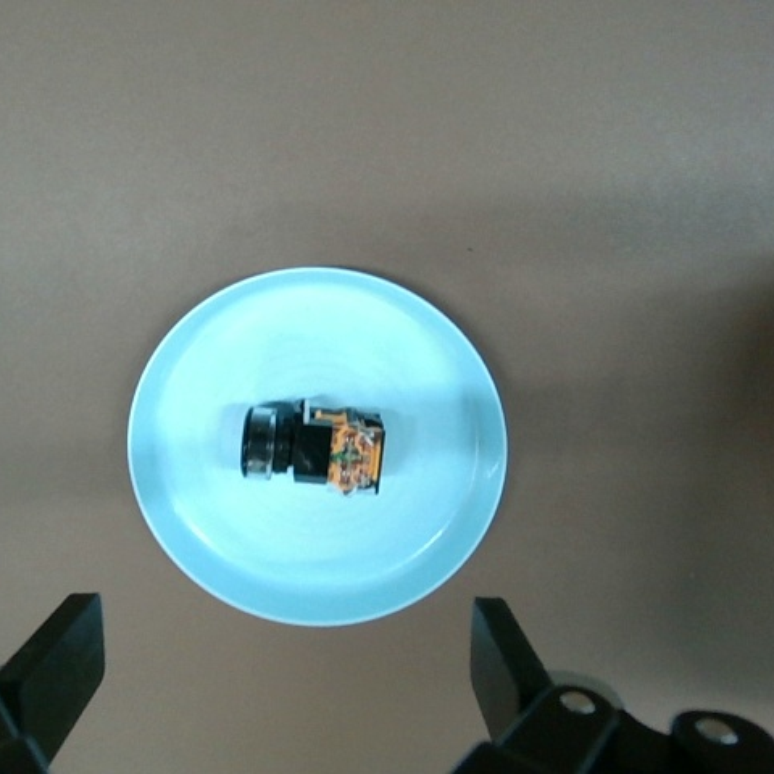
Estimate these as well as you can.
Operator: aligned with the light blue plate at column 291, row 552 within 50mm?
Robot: Yes
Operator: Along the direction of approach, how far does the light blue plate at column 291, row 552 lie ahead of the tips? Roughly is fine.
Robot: 17cm
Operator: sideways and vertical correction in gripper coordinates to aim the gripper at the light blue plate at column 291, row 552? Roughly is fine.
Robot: Left 1cm and down 4cm
